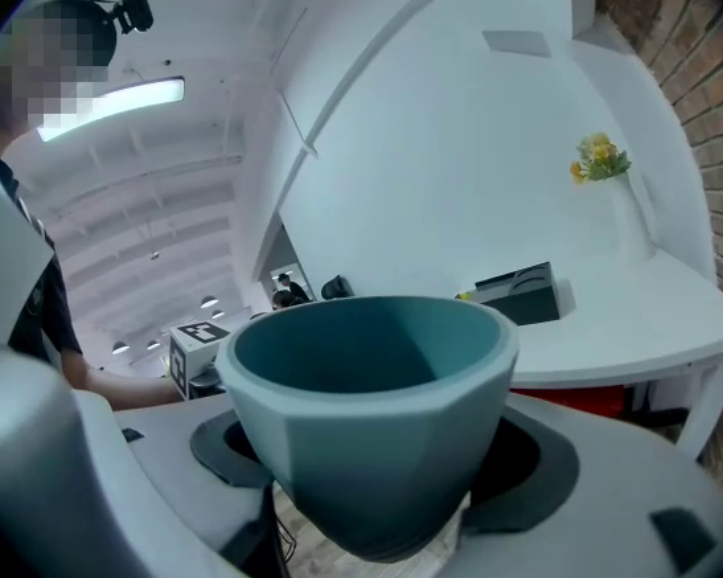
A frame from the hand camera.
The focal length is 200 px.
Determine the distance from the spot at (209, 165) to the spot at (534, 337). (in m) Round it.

3.51 metres

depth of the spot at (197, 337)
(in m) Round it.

0.18 metres

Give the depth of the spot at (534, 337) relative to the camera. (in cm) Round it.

31 centimetres

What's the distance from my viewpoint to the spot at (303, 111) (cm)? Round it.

114 centimetres

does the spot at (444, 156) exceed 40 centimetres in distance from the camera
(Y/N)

Y

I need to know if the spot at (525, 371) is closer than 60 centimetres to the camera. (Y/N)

Y

